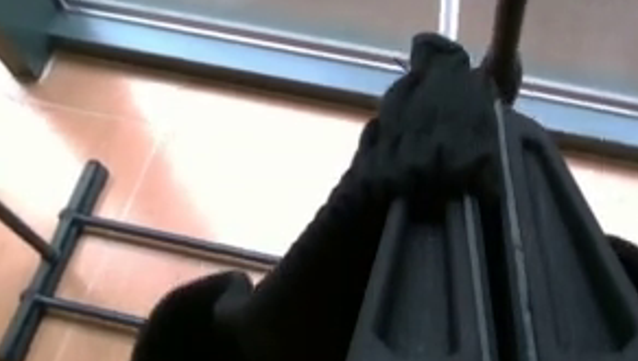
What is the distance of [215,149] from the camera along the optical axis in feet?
4.593

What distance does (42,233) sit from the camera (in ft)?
4.477

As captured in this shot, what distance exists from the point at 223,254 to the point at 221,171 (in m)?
0.169

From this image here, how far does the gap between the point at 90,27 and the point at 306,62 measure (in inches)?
17.72

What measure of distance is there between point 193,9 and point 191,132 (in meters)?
0.247

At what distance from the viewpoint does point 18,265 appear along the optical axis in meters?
1.341

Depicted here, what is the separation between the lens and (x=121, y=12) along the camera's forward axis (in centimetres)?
150.3

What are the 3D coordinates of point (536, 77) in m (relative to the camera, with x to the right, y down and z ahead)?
(0.420, -0.198, 1.311)

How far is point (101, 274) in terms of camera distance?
1316 mm

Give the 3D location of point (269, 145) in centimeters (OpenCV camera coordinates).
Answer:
(-8.7, -6.9, 139.1)

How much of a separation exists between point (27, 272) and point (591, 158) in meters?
1.050

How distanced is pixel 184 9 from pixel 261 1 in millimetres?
185

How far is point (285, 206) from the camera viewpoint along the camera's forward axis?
4.366ft

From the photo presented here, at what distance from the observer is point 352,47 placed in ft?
4.554

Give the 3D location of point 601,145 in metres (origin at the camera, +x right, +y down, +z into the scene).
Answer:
(0.535, -0.066, 1.271)

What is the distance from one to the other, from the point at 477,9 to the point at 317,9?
1.003ft

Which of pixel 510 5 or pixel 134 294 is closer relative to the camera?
pixel 510 5

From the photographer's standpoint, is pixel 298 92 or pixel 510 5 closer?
pixel 510 5

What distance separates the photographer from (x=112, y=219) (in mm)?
1338

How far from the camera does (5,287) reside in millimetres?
1323
